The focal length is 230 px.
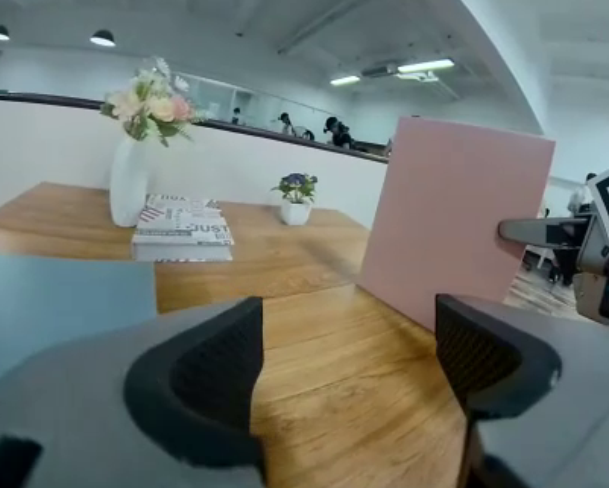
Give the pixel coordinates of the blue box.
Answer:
(18, 309)

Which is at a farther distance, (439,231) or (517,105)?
(517,105)

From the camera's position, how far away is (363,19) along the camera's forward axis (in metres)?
2.528

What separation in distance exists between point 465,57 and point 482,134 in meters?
4.457

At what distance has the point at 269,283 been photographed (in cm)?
39.7

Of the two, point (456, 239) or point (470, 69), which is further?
point (470, 69)

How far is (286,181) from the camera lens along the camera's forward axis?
62.5cm

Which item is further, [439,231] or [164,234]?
[164,234]

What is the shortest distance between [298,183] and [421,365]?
0.505 m

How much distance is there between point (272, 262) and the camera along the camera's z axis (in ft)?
1.506

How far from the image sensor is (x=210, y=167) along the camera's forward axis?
25.74 inches

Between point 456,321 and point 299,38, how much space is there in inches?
222.68

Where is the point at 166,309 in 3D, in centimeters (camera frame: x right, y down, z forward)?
(-17.9, 9.0, 29.1)

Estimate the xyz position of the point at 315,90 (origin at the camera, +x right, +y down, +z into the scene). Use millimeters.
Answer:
(153, -4003, 5140)

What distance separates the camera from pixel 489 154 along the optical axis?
21.6 cm

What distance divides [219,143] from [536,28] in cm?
374.5

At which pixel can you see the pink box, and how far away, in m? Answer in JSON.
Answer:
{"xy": [456, 216], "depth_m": 0.270}

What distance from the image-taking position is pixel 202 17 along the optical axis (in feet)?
11.212

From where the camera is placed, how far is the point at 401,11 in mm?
2032
